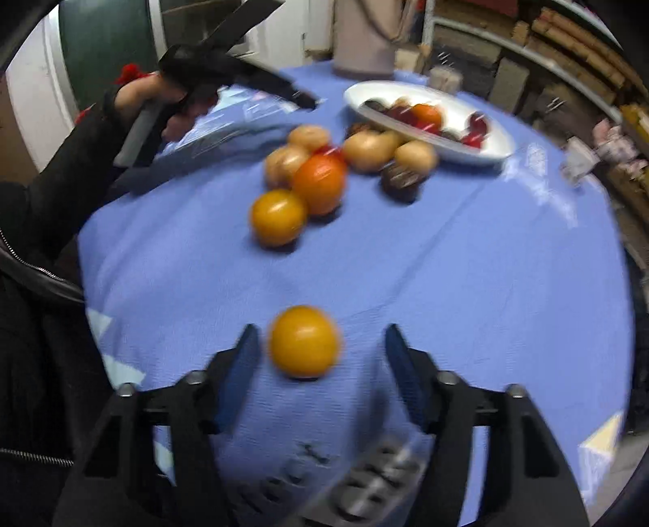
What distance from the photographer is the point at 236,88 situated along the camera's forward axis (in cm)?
42.2

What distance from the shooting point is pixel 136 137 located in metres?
0.17

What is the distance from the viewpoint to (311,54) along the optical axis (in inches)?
47.43

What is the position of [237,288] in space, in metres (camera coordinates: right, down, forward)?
(-0.055, 0.014, 0.159)

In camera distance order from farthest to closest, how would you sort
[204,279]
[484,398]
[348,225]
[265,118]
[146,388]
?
[265,118], [348,225], [204,279], [146,388], [484,398]

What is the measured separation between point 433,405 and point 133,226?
0.883ft

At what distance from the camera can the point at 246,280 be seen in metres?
0.16

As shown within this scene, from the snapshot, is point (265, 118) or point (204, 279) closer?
point (204, 279)

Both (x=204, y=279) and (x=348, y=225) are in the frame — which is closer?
(x=204, y=279)

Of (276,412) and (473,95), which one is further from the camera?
(473,95)

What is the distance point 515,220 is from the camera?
206 millimetres

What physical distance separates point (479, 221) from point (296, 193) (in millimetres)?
173

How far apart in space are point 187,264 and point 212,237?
1.20 inches

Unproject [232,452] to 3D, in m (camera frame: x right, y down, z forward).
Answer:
(-0.047, 0.099, 0.099)

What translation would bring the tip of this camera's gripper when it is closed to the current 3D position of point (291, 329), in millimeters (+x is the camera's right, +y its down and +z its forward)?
(-14, -8, -18)

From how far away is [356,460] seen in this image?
0.10 meters

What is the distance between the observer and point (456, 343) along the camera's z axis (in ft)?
0.45

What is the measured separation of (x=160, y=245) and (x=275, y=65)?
156.8 centimetres

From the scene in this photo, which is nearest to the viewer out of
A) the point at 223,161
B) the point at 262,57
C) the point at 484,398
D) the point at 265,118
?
the point at 484,398

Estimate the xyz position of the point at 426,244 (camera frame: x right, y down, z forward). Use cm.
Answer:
(8.3, -1.8, 18.4)

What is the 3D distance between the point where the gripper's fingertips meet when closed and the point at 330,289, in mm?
38

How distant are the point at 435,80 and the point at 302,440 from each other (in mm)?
552

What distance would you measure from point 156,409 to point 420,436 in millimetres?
128

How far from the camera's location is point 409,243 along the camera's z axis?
0.604ft

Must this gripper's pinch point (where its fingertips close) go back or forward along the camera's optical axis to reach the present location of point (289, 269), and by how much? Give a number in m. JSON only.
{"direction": "forward", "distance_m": 0.039}

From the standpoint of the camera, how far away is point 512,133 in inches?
14.37

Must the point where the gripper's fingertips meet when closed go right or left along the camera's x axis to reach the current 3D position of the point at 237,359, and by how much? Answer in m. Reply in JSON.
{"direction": "left", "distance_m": 0.034}
